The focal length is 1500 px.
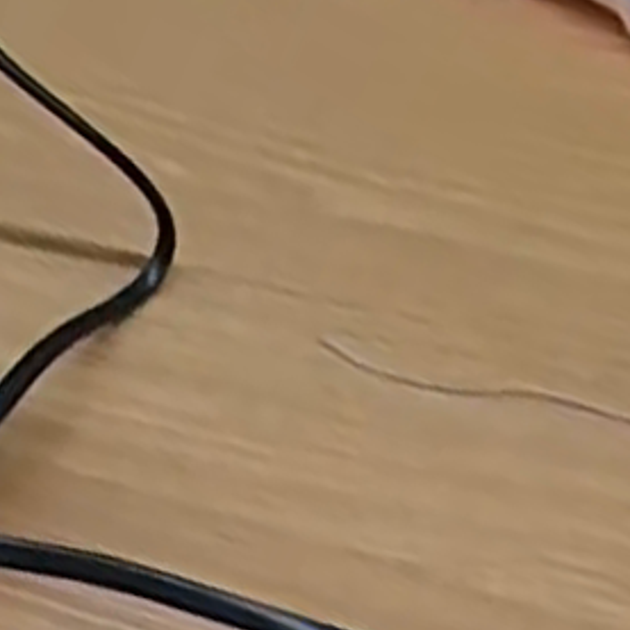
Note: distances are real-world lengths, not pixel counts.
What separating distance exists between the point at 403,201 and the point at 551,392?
7.0 cm

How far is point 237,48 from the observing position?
417 mm

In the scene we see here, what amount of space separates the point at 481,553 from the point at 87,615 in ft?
0.253

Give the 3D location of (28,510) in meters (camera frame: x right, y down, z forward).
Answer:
(-0.056, 0.038, 0.291)

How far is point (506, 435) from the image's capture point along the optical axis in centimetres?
31.5

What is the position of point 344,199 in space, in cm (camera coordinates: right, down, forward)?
(0.7, -2.8, 36.9)

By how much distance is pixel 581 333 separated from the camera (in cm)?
33.4

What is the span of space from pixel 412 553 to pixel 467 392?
4.5cm

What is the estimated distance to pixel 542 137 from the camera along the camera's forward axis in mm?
389

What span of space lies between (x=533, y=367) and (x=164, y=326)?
0.265ft

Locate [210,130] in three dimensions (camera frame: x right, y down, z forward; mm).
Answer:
(-27, -46, 385)

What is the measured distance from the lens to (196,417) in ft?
1.040

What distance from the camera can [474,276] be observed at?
0.348 m

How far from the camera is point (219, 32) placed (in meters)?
0.423

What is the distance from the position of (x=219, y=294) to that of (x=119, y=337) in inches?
1.03

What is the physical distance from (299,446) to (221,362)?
29 mm

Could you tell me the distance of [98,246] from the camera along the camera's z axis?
360 millimetres

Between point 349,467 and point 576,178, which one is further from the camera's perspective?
point 576,178

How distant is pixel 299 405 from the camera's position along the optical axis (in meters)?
0.320
